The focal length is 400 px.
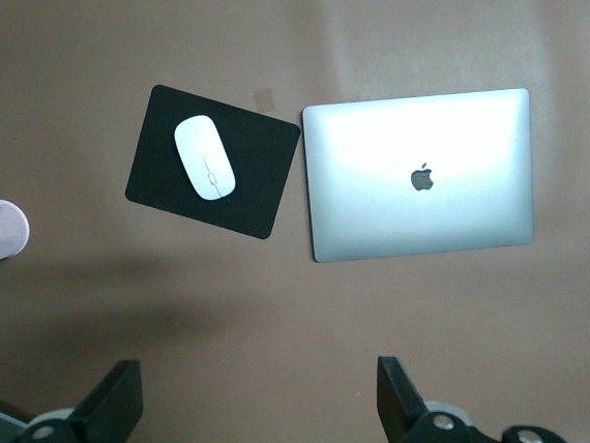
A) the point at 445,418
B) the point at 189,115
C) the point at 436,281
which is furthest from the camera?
the point at 436,281

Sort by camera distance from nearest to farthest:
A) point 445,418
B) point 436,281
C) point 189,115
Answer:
point 445,418
point 189,115
point 436,281

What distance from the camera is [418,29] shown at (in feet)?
1.724

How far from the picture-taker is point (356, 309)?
1.858ft

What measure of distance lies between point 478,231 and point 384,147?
0.573 feet

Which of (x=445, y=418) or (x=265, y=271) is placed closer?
(x=445, y=418)

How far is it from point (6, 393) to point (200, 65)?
53.8cm

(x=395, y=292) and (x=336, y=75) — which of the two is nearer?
(x=336, y=75)

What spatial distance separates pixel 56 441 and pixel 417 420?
9.4 centimetres

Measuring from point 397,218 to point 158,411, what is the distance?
43.6cm

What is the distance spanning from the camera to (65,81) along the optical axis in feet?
1.704

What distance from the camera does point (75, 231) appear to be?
1.780ft

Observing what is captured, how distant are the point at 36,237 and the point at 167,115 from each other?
0.813 feet

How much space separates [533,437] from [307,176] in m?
0.457

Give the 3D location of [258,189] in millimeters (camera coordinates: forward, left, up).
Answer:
(543, 50, 43)

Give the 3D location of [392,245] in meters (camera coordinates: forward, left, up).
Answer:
(0.552, -0.133, -0.033)

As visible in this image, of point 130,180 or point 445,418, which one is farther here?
point 130,180

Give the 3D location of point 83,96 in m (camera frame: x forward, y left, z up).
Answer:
(0.522, 0.282, 0.166)

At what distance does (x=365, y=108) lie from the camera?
53.0cm

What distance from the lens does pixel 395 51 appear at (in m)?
0.528

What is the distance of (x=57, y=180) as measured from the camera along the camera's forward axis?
0.534 m

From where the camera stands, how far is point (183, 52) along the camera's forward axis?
0.520 metres

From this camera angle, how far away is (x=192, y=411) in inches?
22.68
